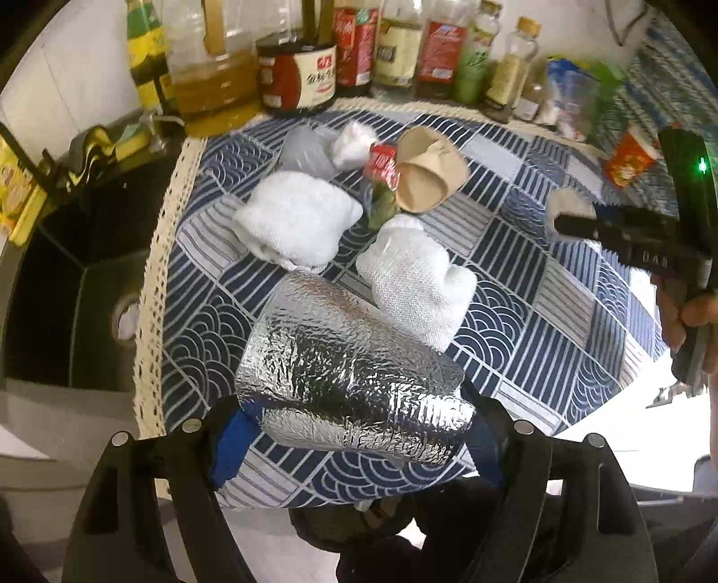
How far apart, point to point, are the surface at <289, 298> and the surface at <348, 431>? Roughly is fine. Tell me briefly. Roughly 2 in in a straight line.
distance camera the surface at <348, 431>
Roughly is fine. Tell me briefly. 3 in or so.
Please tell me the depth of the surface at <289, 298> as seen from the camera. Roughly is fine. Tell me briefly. Approximately 4 in.
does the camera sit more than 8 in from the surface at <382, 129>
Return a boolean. true
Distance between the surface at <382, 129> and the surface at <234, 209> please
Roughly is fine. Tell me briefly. 8 in
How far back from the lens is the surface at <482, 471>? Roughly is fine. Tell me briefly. It's about 3 in away.
